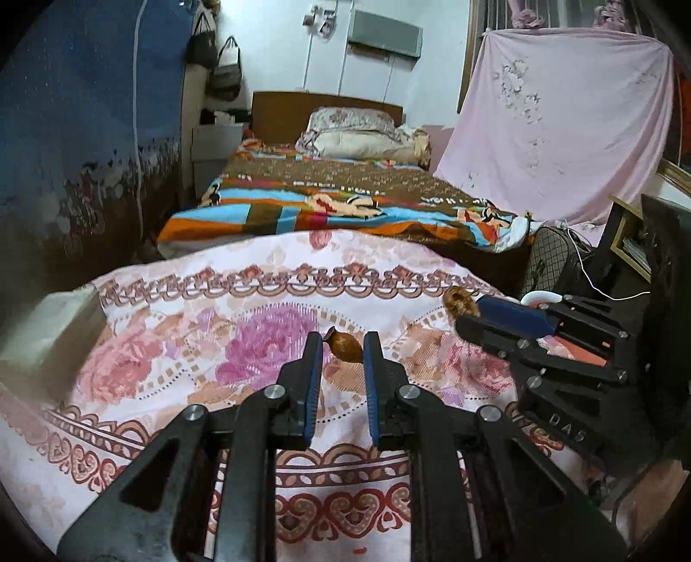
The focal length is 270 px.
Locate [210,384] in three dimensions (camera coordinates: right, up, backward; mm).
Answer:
(-81, -68, -141)

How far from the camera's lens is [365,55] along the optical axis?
1.881m

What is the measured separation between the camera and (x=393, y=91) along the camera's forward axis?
2132 millimetres

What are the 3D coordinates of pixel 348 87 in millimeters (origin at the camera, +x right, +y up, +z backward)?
(69, 1771, -2053)

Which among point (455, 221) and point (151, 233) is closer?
point (455, 221)

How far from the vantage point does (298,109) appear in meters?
2.004

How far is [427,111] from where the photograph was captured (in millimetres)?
1913

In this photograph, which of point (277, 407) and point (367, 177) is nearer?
point (277, 407)

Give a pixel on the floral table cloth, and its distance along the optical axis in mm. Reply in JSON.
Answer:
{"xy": [259, 311], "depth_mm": 197}

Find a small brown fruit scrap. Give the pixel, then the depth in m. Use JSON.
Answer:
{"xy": [343, 345], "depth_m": 0.125}

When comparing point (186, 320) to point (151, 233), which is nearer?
point (186, 320)

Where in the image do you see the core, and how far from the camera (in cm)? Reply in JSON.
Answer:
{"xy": [461, 301], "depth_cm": 15.9}

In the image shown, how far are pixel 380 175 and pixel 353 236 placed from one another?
4.116 ft

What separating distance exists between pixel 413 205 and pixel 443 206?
0.173 m

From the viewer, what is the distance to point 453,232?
0.695m

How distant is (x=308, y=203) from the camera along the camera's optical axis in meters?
0.768

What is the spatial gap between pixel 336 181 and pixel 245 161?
602mm

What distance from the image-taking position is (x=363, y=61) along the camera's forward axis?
6.290ft

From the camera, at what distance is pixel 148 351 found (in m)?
0.154

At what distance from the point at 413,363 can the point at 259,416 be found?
136mm
